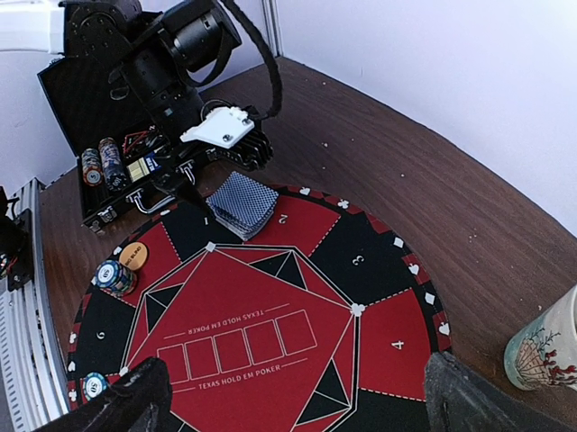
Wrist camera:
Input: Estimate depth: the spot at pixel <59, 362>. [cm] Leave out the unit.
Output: 30.8
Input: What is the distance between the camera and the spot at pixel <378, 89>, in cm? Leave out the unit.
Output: 57.4
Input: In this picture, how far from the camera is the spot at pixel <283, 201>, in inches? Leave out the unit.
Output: 17.1
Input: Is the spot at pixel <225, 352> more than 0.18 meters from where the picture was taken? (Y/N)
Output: Y.
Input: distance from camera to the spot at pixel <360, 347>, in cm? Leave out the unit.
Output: 30.2
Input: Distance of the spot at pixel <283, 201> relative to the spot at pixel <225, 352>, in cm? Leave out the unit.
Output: 22.0
